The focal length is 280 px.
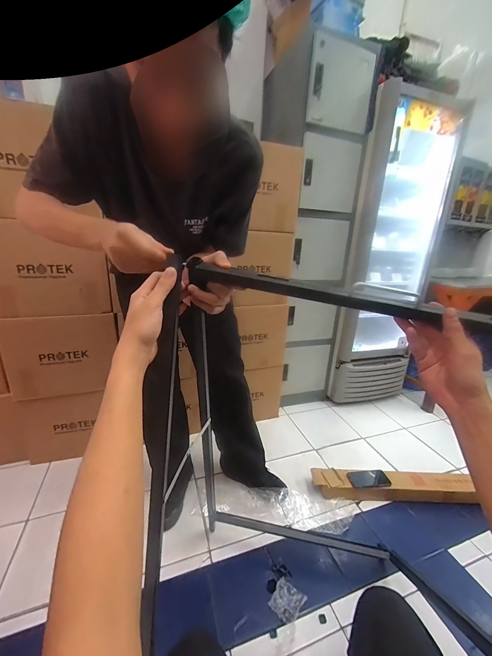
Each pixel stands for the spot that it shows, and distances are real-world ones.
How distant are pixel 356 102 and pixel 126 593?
169.1 cm

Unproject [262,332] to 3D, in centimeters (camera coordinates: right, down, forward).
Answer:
(8.9, 2.5, 143.8)

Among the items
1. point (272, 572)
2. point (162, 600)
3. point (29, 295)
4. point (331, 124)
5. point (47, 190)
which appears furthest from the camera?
point (331, 124)

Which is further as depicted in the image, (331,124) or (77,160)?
(331,124)

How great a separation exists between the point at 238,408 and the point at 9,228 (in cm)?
102.8

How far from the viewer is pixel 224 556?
905 mm

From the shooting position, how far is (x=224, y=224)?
655mm

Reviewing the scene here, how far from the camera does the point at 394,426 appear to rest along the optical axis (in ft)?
5.431

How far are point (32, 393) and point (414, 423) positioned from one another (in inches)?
78.18

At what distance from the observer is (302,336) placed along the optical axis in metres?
1.642

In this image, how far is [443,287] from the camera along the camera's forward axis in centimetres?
164.5

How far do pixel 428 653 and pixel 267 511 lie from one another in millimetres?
562

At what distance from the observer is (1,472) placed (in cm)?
114.3

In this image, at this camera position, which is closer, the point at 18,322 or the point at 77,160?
the point at 77,160

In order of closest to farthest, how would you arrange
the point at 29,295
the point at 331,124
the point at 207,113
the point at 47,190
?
the point at 207,113
the point at 47,190
the point at 29,295
the point at 331,124

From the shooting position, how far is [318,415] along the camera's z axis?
1.645 metres

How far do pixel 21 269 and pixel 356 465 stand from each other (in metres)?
1.647

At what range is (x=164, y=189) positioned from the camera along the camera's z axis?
62.5 cm

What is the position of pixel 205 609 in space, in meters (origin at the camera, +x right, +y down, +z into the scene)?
(-0.114, 0.789, 0.771)

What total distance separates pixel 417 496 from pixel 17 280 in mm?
1765

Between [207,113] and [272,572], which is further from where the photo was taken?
[272,572]

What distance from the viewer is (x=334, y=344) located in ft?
5.282

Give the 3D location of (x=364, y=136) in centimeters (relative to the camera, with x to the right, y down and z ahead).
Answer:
(55.1, -89.0, 127.8)
